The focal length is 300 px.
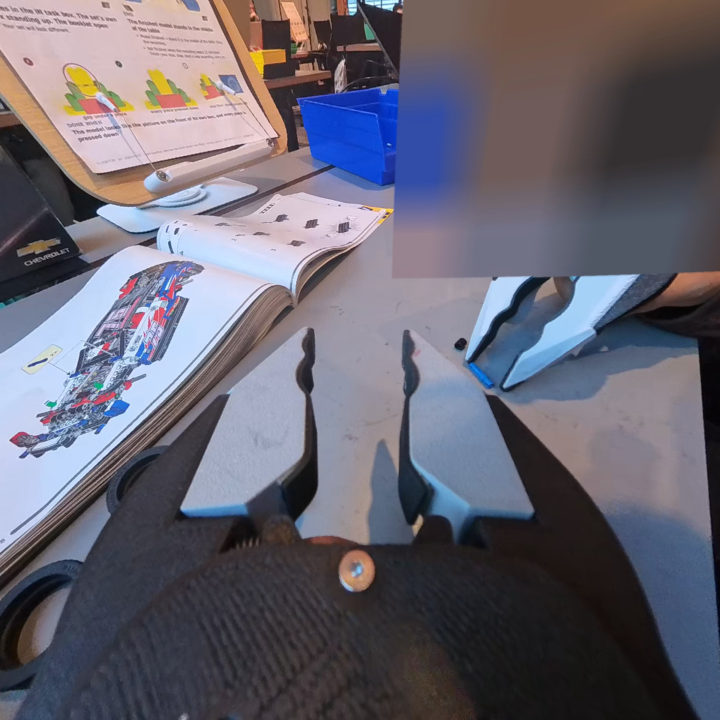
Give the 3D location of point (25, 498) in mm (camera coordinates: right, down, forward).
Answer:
(-182, 75, 164)

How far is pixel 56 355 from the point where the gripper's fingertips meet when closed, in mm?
267

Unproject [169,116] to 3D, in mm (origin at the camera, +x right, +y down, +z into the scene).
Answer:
(-242, -310, 384)

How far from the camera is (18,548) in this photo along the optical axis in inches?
5.89

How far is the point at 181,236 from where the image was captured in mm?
333

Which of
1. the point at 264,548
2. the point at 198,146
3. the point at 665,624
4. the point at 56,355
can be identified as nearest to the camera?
the point at 264,548

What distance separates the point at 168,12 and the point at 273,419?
1.962 ft

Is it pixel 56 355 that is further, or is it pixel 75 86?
pixel 75 86

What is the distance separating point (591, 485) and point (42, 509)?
0.985ft

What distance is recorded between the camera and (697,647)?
12.6 cm

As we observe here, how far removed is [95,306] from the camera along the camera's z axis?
0.276 m

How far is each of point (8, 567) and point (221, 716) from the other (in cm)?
20.0

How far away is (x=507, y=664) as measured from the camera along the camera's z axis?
0.134ft

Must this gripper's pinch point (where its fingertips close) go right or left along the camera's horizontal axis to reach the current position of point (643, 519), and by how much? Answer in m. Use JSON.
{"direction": "right", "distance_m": 0.150}

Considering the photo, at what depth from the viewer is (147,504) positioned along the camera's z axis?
63 millimetres

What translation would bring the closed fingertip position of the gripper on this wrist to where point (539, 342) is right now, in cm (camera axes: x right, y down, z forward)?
(11.8, 0.4, 4.6)

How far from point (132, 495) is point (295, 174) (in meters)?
0.673

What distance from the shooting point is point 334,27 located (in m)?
3.048

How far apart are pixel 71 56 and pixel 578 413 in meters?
0.589

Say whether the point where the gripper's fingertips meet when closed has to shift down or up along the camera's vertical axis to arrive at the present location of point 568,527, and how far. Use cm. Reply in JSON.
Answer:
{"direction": "down", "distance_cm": 4.8}

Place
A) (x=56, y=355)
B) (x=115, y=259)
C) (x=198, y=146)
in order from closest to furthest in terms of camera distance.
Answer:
(x=56, y=355), (x=115, y=259), (x=198, y=146)

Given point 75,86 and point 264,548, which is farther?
point 75,86

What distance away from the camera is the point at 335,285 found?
32.4 centimetres

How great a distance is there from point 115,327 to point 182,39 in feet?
1.397

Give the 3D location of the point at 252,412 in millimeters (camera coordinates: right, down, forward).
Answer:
(-31, 15, 86)

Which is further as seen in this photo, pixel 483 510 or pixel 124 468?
pixel 124 468

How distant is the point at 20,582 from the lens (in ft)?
0.451
